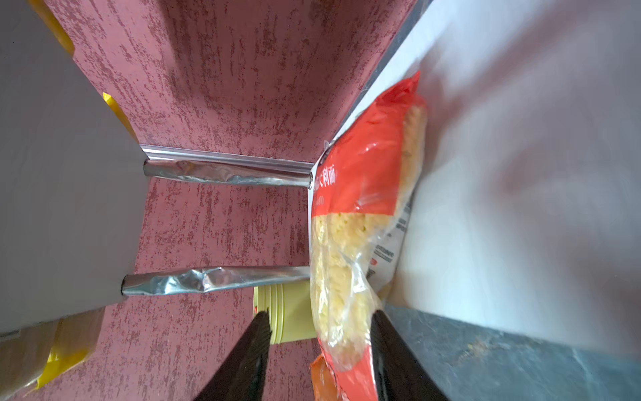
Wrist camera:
> Let me know the depth of the spot at pixel x=223, y=224.
596 mm.
> Please estimate how far the spot at pixel x=241, y=277 lies from the spot at pixel x=381, y=55.
405 mm.
> How far off is the spot at pixel x=119, y=62 from the spot at pixel x=223, y=224?
366 mm.
> Camera-to-spot at pixel x=119, y=62 range?
349 mm.
> Please tell me the depth of the spot at pixel x=264, y=57 as seen from the camera.
355 mm.
> Give me the depth of the spot at pixel x=381, y=55.
370 mm.
> Can you tell how far the spot at pixel x=173, y=286 is from the camera?
327 mm.
> Depth to the spot at pixel x=158, y=32, please.
310 mm.
